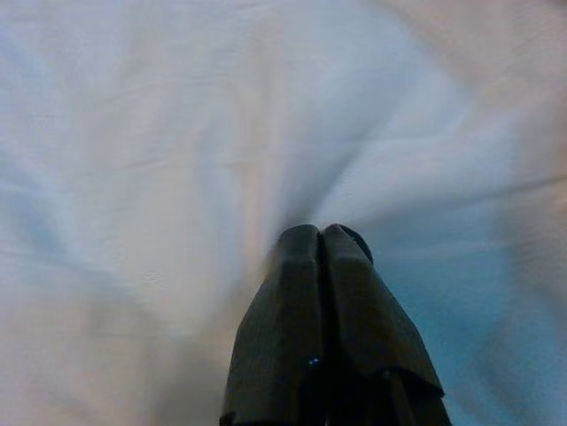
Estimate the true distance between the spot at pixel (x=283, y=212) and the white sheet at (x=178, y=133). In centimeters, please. 3.9
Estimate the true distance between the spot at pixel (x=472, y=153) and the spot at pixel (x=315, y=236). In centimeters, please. 4.5
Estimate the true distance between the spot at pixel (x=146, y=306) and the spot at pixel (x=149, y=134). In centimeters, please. 4.9
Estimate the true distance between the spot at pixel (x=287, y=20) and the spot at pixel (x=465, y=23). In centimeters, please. 4.8
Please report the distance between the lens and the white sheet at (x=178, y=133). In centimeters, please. 10.5
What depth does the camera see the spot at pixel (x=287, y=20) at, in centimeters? 10.3
